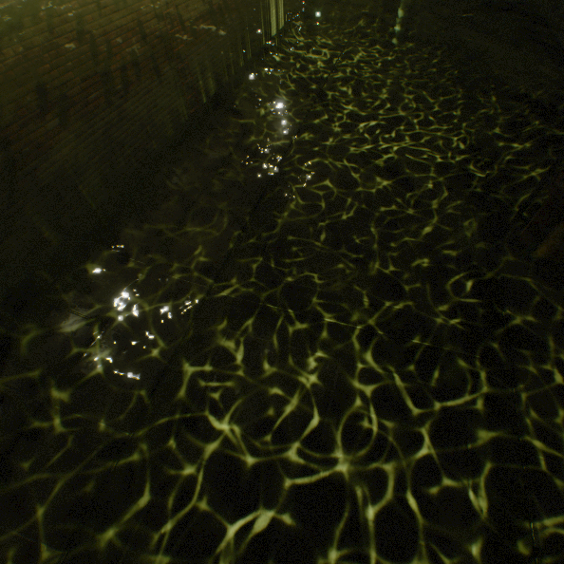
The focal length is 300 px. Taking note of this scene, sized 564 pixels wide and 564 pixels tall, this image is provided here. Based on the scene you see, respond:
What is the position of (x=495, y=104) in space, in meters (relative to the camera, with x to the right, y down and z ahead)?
(6.57, -5.46, 9.23)

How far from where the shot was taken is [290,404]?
4.52 m

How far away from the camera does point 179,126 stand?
7479 mm

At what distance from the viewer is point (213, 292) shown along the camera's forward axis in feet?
18.4

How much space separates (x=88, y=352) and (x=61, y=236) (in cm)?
205

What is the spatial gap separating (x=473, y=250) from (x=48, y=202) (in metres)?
7.56

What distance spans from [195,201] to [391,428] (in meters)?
5.67

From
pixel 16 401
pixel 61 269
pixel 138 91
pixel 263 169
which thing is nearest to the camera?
pixel 16 401

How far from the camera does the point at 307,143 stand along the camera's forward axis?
8.58 meters

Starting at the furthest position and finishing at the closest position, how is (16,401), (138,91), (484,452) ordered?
1. (138,91)
2. (16,401)
3. (484,452)

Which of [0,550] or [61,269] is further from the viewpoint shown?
[61,269]

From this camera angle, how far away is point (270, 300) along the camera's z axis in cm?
544

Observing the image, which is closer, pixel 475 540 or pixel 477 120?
pixel 475 540

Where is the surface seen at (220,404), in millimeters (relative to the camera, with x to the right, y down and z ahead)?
(-907, 1815, 4543)

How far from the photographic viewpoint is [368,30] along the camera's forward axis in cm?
1407

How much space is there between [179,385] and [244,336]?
1.23 m

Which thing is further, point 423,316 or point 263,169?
point 263,169

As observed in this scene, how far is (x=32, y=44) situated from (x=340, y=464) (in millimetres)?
7014

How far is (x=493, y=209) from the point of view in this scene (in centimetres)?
647

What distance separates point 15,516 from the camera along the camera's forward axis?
359 centimetres

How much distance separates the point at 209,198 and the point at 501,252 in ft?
20.0

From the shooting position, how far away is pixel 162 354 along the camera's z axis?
4788 mm

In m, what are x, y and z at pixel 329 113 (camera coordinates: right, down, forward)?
(1.52, -5.42, 9.74)
